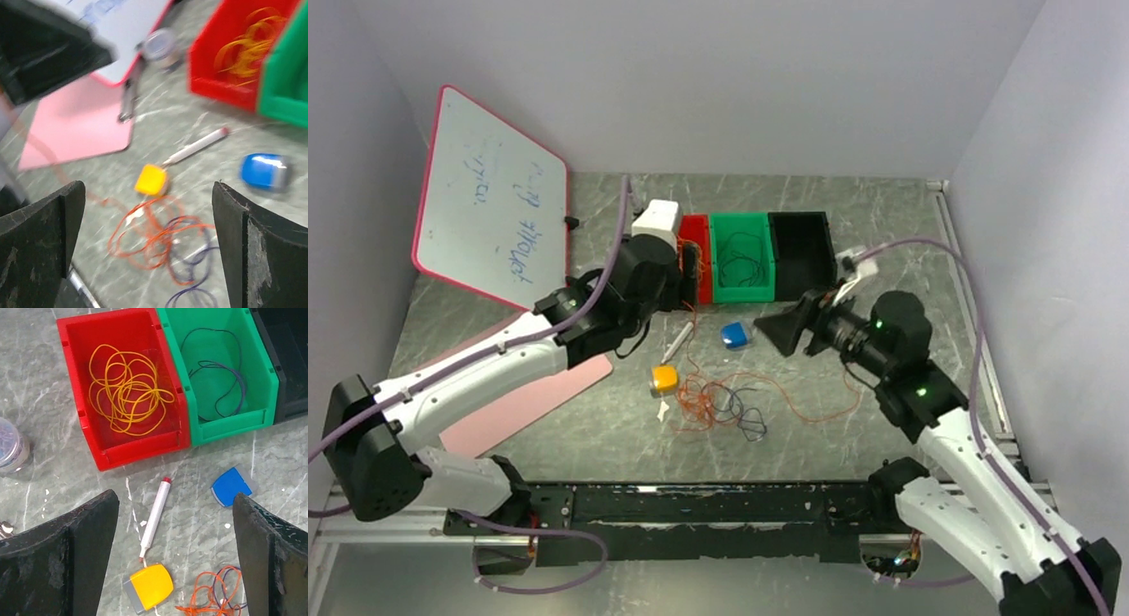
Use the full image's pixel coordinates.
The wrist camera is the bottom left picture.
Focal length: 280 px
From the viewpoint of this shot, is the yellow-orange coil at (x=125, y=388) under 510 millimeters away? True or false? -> True.
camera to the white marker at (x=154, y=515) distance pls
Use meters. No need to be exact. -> 0.36 meters.
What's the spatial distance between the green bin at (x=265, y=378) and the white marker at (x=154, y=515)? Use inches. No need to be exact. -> 9 inches.
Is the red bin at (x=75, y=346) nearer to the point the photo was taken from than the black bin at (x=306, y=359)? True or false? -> True.
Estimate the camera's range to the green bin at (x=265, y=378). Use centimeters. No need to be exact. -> 34 centimeters.
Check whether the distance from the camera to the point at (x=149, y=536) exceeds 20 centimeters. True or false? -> True.
